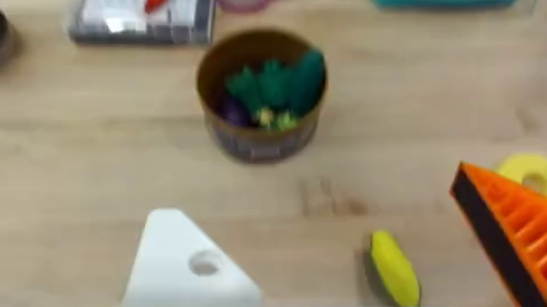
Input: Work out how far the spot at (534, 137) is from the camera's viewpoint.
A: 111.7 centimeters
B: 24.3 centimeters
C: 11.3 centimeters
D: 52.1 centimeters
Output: D
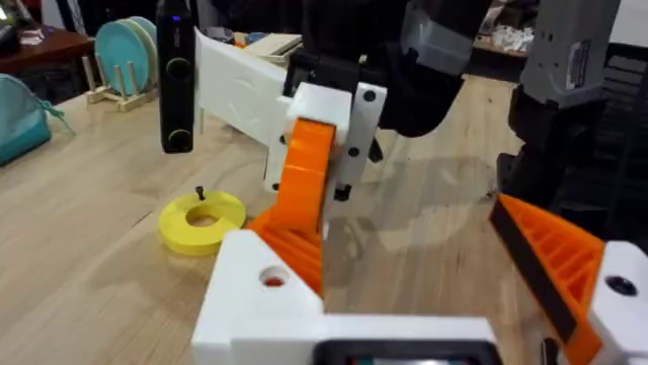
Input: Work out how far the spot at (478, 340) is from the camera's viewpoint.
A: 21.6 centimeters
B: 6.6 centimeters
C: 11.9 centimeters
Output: C
